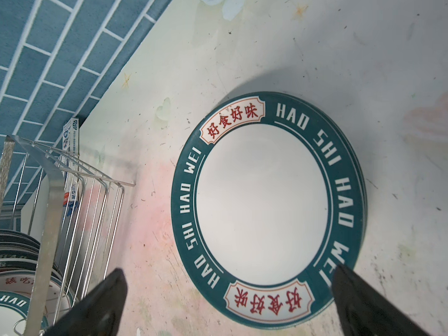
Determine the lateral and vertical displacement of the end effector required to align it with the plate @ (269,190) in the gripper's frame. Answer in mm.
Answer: 42 millimetres to the right, 30 millimetres down
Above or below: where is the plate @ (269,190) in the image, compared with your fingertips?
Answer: above
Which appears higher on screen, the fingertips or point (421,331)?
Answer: the fingertips
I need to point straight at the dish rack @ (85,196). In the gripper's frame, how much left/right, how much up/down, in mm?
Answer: 285 millimetres to the left, 175 millimetres down
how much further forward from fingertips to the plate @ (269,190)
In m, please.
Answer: 0.10 metres
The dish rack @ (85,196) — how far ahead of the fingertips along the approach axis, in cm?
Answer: 29 centimetres
